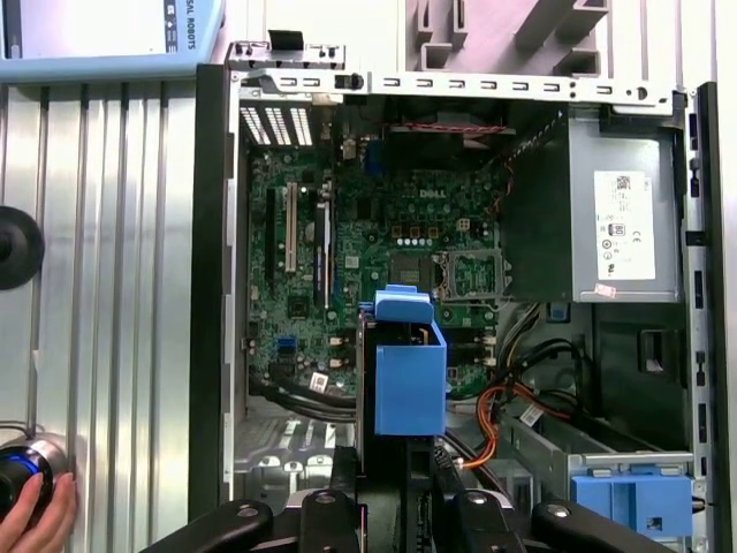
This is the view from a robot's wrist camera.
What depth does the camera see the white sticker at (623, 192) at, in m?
~0.324m
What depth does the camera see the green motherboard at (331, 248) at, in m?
~0.383m
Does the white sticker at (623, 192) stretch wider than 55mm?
no
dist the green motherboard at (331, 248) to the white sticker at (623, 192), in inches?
~8.9in
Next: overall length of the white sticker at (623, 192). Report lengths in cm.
~7.7cm
